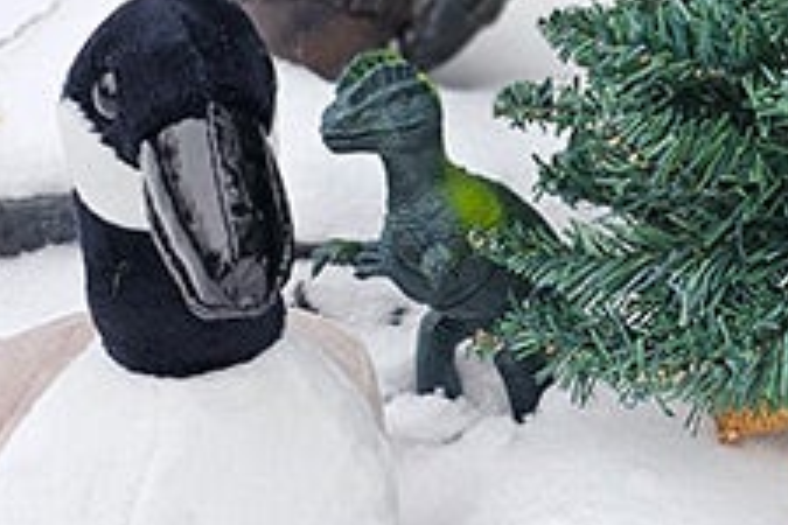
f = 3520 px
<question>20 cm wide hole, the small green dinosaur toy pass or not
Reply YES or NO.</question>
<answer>YES</answer>
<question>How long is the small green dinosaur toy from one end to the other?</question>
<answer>approximately 14 cm</answer>
